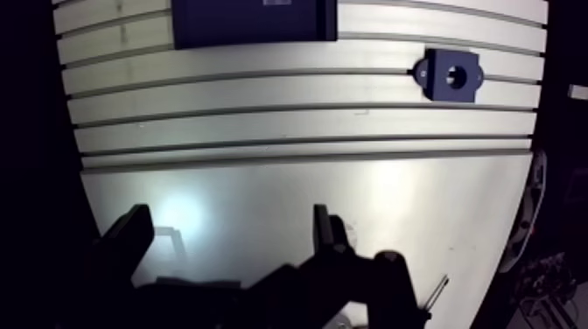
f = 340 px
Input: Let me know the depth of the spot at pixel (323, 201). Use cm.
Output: It's 52.2 centimetres away.
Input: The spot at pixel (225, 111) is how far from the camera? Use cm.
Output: Roughly 46.9 centimetres.
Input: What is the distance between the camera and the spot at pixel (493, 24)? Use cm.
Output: 40.8 centimetres from the camera.
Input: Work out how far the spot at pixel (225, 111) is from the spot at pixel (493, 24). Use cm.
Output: Roughly 43.2 centimetres in a straight line.
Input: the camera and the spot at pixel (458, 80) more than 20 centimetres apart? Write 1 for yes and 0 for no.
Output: 1
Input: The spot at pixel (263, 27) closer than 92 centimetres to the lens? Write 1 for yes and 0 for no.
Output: 1
